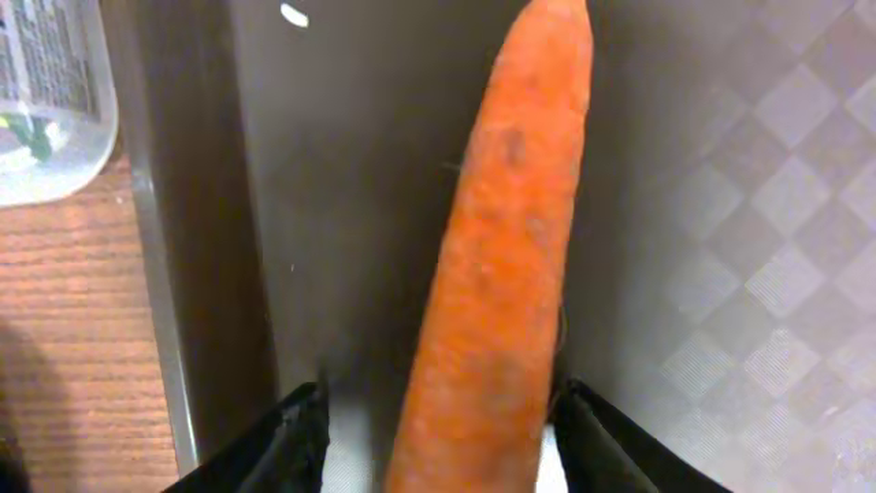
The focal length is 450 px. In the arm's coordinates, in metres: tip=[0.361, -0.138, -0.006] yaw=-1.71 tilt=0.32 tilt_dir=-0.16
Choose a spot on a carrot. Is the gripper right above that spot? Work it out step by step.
Carrot: pixel (479, 388)
Where the gripper would land: (437, 404)
Gap right in the image ≈ 0.007 m
Gap up in the image ≈ 0.014 m
Image right, in the arm's axes = (cos(yaw), sin(yaw)) = (cos(-1.71), sin(-1.71)) = (-0.139, -0.990)
Image up, in the arm's axes = (-sin(yaw), cos(yaw)) = (0.990, -0.139)
Move = gap right * image right + gap up * image up = 0.007 * (-0.139, -0.990) + 0.014 * (0.990, -0.139) = (0.013, -0.009) m
Target = tip + move = (0.361, -0.138) + (0.013, -0.009) = (0.374, -0.147) m
Distance to move = sqrt(0.013^2 + (-0.009)^2) = 0.016 m
Lined up (within 0.02 m)? 0.016 < 0.02, so yes
